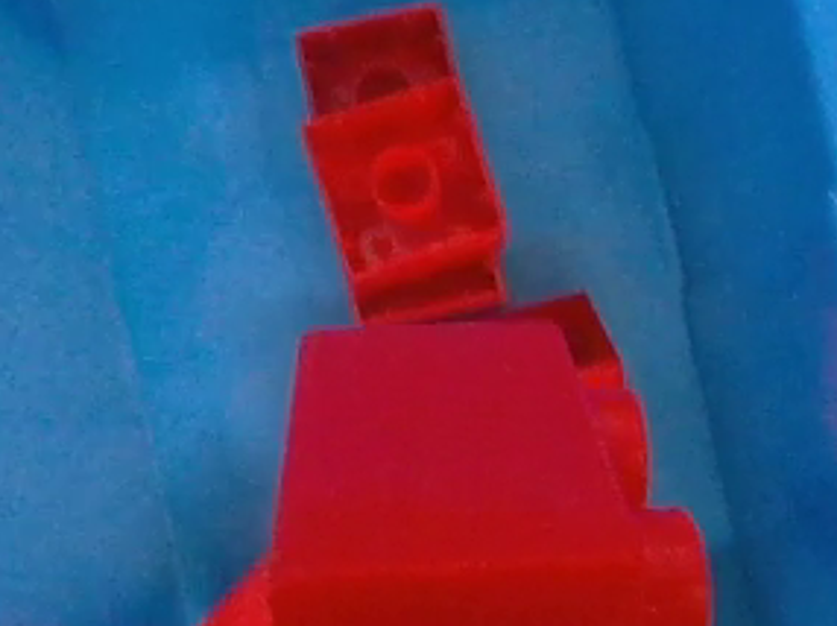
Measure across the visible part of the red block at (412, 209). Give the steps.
Actual span ≈ 3.3 cm
Edge pixels: (333, 233), (493, 185)
Span in the image = √((493 − 333)² + (233 − 185)²) = 167 px
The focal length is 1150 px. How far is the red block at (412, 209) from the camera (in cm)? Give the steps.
Distance = focal length × actual span / span in the image = 1150 × 3.3 / 167 = 22.7 cm
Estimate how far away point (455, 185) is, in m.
0.227
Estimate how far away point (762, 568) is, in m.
0.236
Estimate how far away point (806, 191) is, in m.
0.165
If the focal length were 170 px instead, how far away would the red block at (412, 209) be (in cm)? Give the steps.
Distance = focal length × actual span / span in the image = 170 × 3.3 / 167 = 3.4 cm
